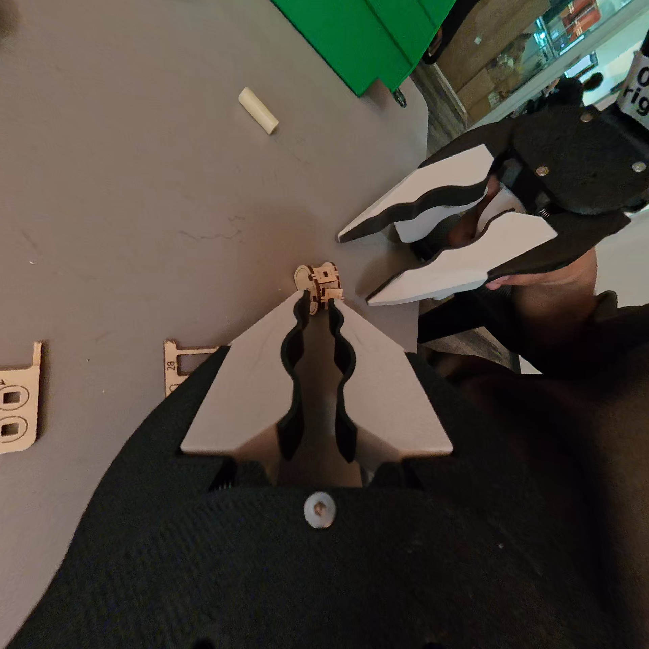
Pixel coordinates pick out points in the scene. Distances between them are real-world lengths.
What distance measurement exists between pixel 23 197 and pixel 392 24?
0.900 feet

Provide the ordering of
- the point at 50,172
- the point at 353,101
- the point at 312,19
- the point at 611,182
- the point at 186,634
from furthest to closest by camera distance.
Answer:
the point at 353,101, the point at 312,19, the point at 611,182, the point at 50,172, the point at 186,634

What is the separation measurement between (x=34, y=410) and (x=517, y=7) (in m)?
4.54

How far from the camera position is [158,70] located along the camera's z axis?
14.1cm

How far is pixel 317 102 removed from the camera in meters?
0.22

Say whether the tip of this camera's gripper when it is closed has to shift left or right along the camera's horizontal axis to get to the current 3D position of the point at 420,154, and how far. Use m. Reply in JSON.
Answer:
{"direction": "right", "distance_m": 0.115}

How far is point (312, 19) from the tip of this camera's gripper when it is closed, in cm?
24.3

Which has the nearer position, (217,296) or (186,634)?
(186,634)

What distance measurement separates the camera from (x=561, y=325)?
26.2cm

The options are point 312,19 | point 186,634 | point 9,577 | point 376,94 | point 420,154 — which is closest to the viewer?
point 186,634

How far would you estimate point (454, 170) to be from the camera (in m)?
0.16

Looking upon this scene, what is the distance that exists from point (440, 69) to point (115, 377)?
14.723 feet

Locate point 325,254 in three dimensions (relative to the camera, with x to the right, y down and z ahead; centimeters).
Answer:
(0.1, -4.8, 18.4)

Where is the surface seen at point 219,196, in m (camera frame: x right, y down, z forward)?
(-0.056, -0.068, 0.145)

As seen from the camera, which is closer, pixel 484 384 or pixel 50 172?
pixel 50 172

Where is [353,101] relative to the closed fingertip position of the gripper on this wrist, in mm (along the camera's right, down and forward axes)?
(28, -199, 108)

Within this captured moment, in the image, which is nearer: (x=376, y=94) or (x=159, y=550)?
(x=159, y=550)

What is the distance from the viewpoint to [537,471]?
18.9 centimetres

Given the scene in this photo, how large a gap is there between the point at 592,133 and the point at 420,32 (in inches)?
6.19

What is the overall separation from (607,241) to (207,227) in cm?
301.8

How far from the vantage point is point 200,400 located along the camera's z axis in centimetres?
7.6

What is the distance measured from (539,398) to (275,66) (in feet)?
1.09

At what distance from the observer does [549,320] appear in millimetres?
263

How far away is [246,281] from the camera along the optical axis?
0.467ft

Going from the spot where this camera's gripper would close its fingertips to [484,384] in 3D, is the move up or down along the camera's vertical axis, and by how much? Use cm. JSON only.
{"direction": "down", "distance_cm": 7.1}

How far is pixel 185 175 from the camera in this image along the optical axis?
13.6cm

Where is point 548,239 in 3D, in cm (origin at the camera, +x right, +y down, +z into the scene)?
(11.7, -4.4, 14.1)
